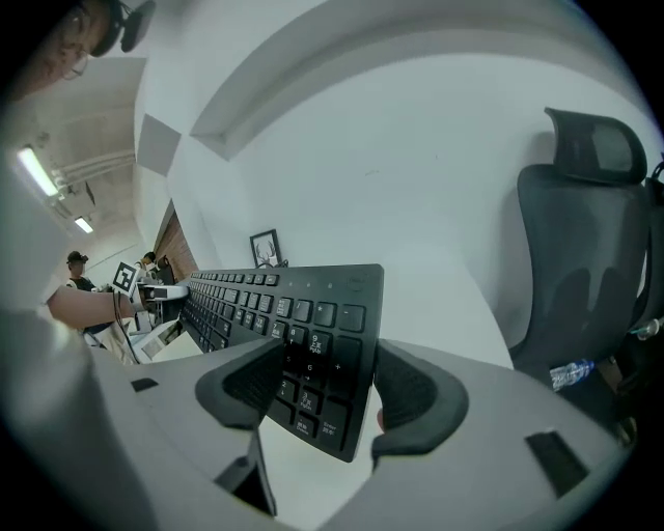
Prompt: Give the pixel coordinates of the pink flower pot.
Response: not visible

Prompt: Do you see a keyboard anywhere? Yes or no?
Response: yes

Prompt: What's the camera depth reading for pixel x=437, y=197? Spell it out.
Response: thirty-five centimetres

